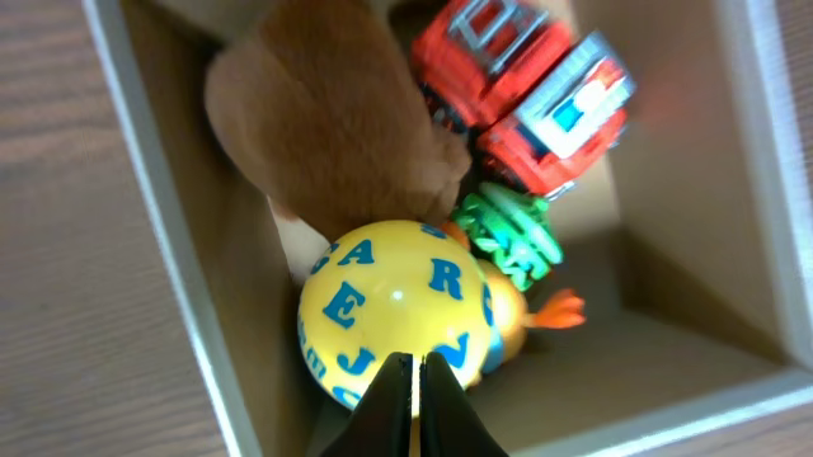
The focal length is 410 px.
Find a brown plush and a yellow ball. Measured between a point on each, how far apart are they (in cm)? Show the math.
Brown plush: pixel (332, 139), depth ≈ 13.6 cm
Yellow ball: pixel (394, 296), depth ≈ 12.2 cm
Gap across the image ≈ 5.4 cm
Depth gap = 13.6 − 12.2 = 1.4 cm
Straight-line distance = √(gap across the image² + depth gap²) = √(5.4² + 1.4²) = 5.6 cm
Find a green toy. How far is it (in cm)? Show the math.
Location: (501, 217)
Edge pixels: (479, 192), (552, 265)
Span in the image = √((552 − 479)² + (265 − 192)²) = 103 px
True span ≈ 4.6 cm
Distance from the camera = focal length × true span / span in the image = 410 × 4.6 / 103 = 18.3 cm
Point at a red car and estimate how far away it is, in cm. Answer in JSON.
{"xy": [524, 88], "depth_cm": 15.6}
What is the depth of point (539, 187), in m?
0.177
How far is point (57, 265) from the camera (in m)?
0.216
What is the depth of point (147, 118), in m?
0.118
